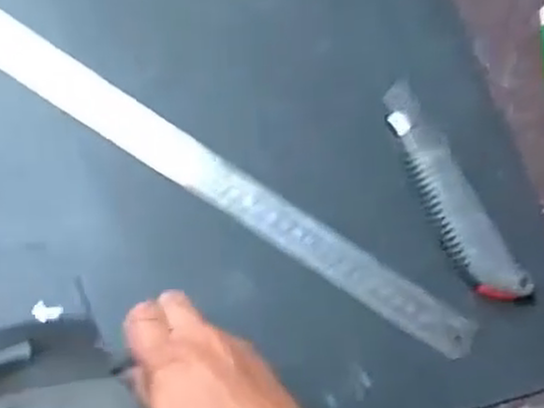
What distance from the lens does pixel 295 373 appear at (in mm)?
468

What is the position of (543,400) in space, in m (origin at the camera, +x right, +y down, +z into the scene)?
(0.172, 0.129, 0.497)

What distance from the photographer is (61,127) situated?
0.491 m

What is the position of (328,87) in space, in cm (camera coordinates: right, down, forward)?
(3.8, -8.4, 58.0)

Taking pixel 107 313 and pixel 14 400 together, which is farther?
pixel 107 313

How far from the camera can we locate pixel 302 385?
0.465 metres

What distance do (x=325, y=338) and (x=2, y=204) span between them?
0.232 meters

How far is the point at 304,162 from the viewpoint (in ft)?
1.859

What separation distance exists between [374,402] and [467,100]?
23.1cm

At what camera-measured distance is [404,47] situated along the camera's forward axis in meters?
0.575

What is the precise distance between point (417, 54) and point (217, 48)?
5.73 inches

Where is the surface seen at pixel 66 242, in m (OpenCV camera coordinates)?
(-0.138, 0.025, 0.474)

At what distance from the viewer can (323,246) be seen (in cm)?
49.6

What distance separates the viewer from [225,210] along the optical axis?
1.593 feet

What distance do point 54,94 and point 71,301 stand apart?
146 millimetres

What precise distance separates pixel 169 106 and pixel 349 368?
0.799ft

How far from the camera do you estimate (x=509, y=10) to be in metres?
0.606

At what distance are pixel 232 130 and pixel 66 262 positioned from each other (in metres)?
0.175

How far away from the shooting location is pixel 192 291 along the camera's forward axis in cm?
47.6
